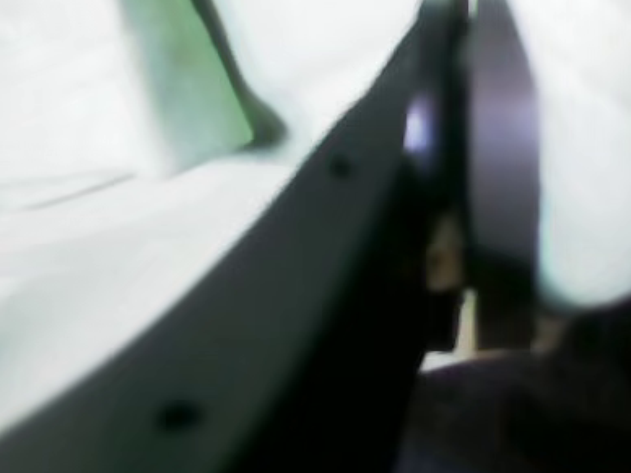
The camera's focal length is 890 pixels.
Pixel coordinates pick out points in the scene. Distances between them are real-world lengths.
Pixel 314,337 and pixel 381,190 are 0.8 in apart.
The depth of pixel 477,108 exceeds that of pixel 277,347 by 0.9 in.
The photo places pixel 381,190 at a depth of 3.3 in.
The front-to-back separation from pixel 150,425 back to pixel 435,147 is 1.1 in.
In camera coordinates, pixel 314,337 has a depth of 2.7 in.
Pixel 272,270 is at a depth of 3.0 in.
